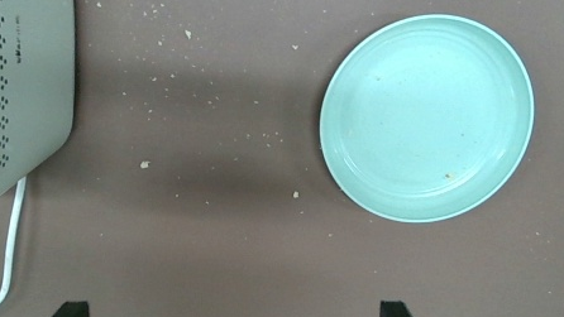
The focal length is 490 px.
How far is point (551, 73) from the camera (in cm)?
46.4
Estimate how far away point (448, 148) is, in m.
0.477
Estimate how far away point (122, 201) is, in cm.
48.9
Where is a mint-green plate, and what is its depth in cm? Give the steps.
Position in the image: (428, 115)
Edges: (320, 118), (533, 118)
Size in the image = 533 - 320 = 213 px
Actual size ~ 20.0 cm
Depth = focal length * actual size / size in the image = 490 * 20.0 / 213 = 46.0 cm
